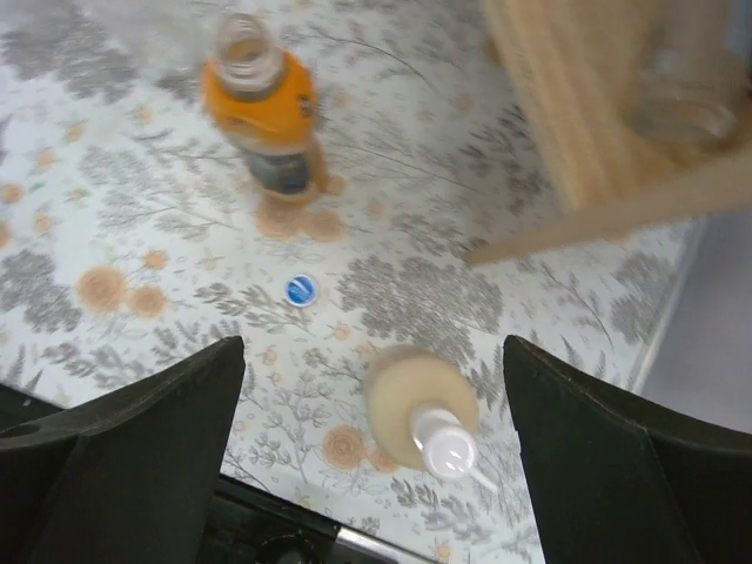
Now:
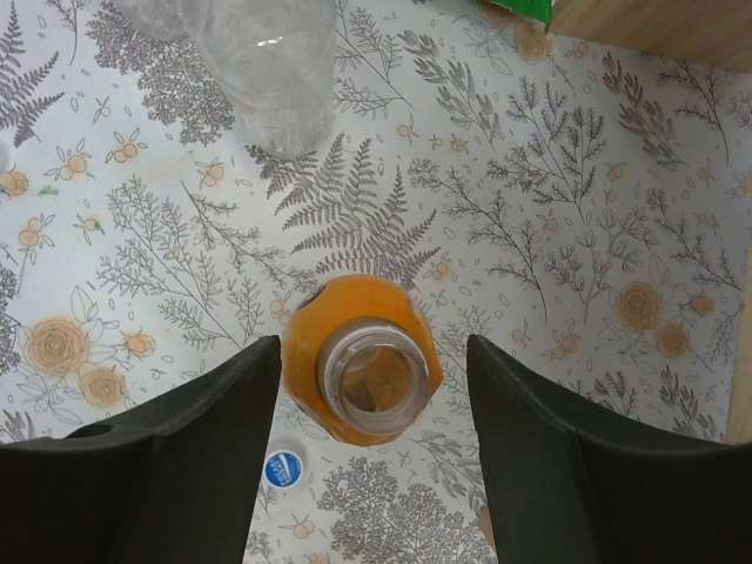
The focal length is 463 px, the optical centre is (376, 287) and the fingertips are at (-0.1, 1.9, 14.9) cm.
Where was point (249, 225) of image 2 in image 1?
[187, 137]
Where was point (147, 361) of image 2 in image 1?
[168, 268]
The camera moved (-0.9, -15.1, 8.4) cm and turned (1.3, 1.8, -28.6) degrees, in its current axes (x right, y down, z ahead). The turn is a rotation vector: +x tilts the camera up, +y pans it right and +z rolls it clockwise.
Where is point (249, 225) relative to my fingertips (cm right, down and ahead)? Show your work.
In image 1: (187, 137)
Lens distortion: small
With the camera's turn undone = (187, 137) rotated by (-1.3, -1.8, 28.6) degrees = (265, 71)
Shift in y = 71 − 225 = -154 px
Pixels from centre = 71 − 287 = -216 px
Depth = (focal length × move down − pixels from centre × move ahead) ÷ shift = (463 × (-15.1) − (-216) × 8.4) ÷ (-154) = (-6991.3 − (-1814.4)) ÷ (-154) = -5176.9 ÷ (-154) = 33.6 cm
Right of the camera = (x − centre x) × depth ÷ focal length = (249 − 376) × 33.6 ÷ 463 = -9.2 cm
Down from the camera = (y − centre y) × depth ÷ focal length = (225 − 287) × 33.6 ÷ 463 = -4.5 cm
From the fingertips = (right, down, depth) − fingertips = (-9.2, -4.5, 33.6) − (-0.1, 1.9, 14.9) = (-9.1, -6.4, 18.7) cm
Between the fingers? no
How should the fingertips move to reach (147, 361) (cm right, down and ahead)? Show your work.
In image 1: (168, 268)
Lens distortion: small
With the camera's turn undone = (168, 268) rotated by (-1.3, -1.8, 28.6) degrees = (184, 176)
Shift in y = 176 − 361 = -185 px
Pixels from centre = 176 − 287 = -111 px
Depth = (focal length × move down − pixels from centre × move ahead) ÷ shift = (463 × (-15.1) − (-111) × 8.4) ÷ (-185) = (-6991.3 − (-932.4)) ÷ (-185) = -6058.9 ÷ (-185) = 32.8 cm
Right of the camera ≈ -16.4 cm
Down from the camera ≈ 5.3 cm
From the fingertips = (right, down, depth) − fingertips = (-16.4, 5.3, 32.8) − (-0.1, 1.9, 14.9) = (-16.3, 3.4, 17.9) cm
Between the fingers? no
